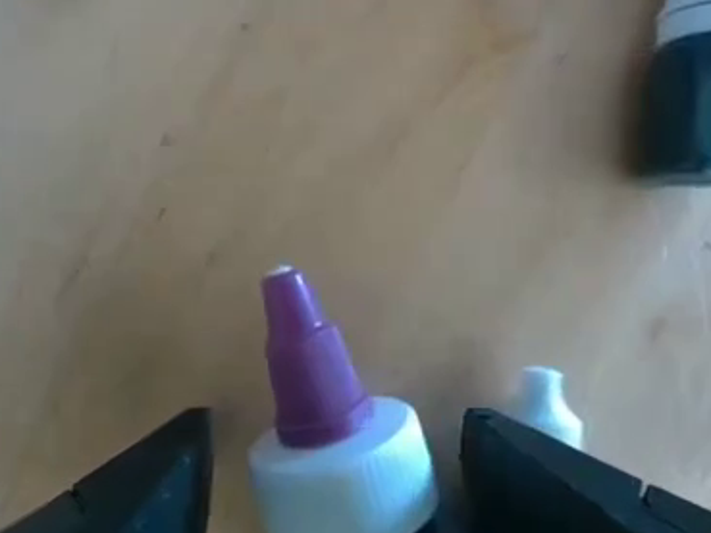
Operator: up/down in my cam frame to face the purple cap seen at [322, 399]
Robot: Up.
